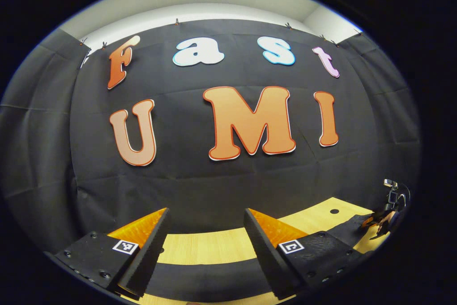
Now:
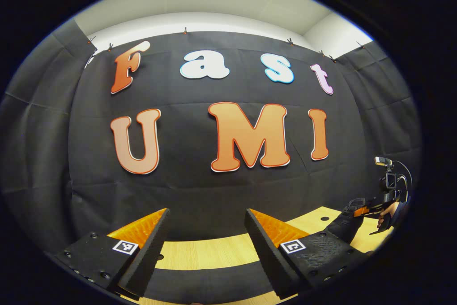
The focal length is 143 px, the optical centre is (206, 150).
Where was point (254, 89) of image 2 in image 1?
[251, 71]
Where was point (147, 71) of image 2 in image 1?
[141, 63]
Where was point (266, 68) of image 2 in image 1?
[264, 50]
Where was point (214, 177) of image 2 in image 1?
[213, 166]
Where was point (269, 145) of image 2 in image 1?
[271, 131]
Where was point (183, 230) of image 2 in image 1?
[185, 222]
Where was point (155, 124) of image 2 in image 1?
[149, 115]
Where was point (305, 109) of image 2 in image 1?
[309, 91]
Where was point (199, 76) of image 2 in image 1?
[192, 63]
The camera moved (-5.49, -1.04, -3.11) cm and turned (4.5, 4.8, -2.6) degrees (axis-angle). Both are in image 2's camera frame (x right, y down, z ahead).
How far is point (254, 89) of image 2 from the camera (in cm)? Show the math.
Same point in image 1: (251, 71)
Lens distortion: too large to triangulate
Estimated depth: about 58.9 cm
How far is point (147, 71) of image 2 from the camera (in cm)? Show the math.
Same point in image 1: (141, 63)
Lens distortion: too large to triangulate
Estimated depth: about 58.6 cm
